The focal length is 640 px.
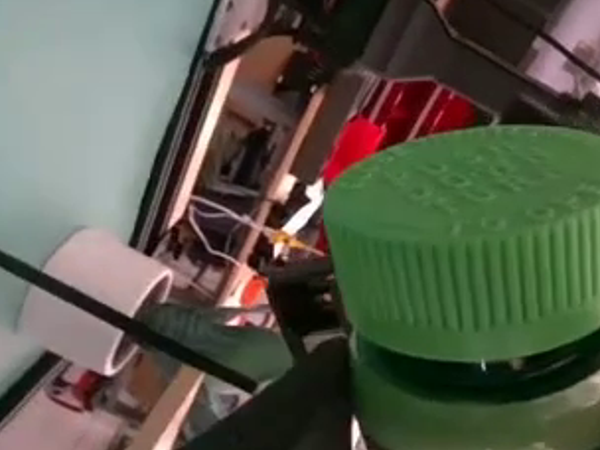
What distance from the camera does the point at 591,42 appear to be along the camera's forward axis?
3548mm

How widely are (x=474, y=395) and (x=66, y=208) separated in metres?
0.439

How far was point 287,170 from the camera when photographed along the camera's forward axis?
226.3 cm

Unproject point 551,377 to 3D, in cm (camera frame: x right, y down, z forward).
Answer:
(3.1, 1.9, 7.5)

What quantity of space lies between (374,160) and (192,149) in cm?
57.9

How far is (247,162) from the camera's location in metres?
3.243

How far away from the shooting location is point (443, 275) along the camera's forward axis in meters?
0.070

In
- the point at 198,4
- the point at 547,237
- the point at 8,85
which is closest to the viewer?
the point at 547,237

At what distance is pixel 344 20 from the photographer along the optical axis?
475 millimetres

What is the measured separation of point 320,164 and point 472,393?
2.192 m

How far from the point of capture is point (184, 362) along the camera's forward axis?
38.1 centimetres

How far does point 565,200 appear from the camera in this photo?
72mm

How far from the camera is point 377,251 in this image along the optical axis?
7.5 centimetres

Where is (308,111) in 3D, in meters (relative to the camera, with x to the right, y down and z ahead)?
(0.040, -0.376, 2.180)

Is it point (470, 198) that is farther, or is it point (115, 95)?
point (115, 95)

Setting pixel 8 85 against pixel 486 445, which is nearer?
pixel 486 445

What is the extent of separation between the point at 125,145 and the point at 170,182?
13.9 centimetres

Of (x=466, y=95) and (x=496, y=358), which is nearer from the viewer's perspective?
(x=496, y=358)

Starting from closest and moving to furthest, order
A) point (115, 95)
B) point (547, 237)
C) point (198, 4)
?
point (547, 237), point (115, 95), point (198, 4)

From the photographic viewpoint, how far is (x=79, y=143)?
44.4 cm

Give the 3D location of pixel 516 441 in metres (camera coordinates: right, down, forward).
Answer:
(0.027, 0.027, 0.074)

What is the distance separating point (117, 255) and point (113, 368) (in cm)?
8.6

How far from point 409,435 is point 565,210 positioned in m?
0.035
